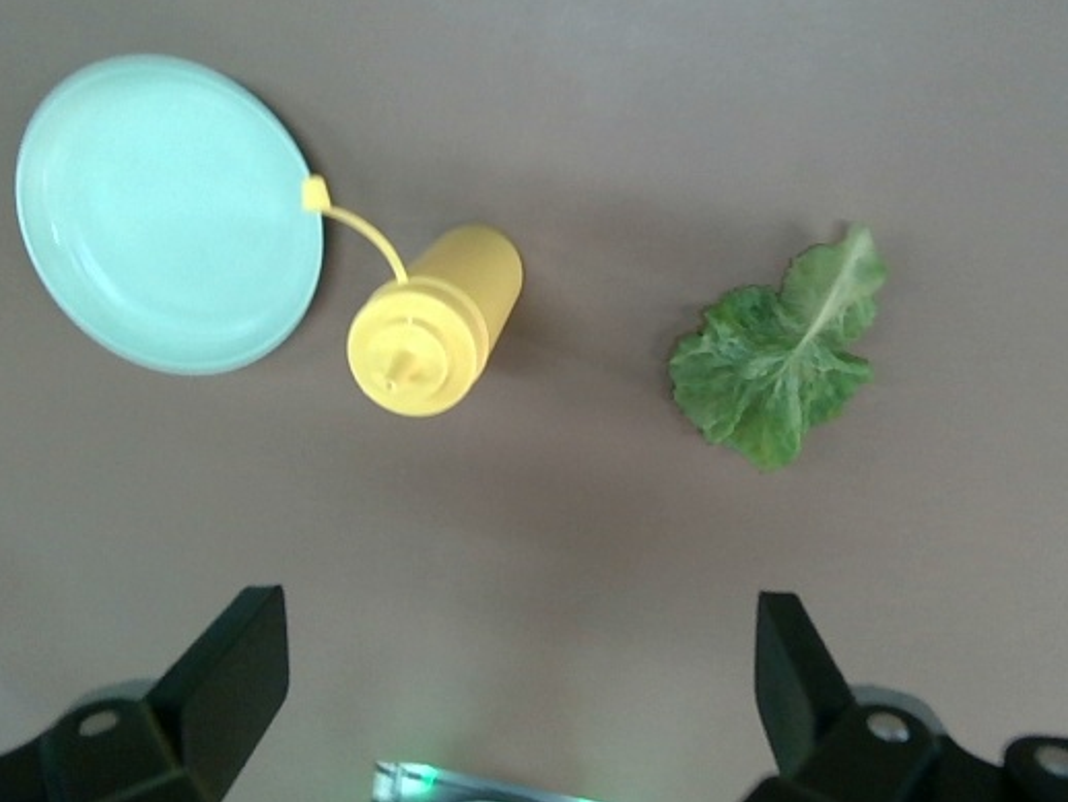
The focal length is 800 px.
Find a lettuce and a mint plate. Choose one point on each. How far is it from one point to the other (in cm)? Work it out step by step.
Lettuce: at (780, 351), depth ≈ 51.1 cm
Mint plate: at (165, 217), depth ≈ 52.1 cm
Offset in the image plane ≈ 41.0 cm
Depth offset = 52.1 - 51.1 = 1.0 cm
Straight-line distance = sqrt(offset in the image plane^2 + depth offset^2) = sqrt(41.0^2 + 1.0^2) = 41.0 cm
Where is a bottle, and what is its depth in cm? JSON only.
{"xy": [434, 322], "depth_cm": 36.2}
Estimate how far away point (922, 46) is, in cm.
47.0
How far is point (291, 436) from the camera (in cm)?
57.1
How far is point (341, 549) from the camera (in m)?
0.596
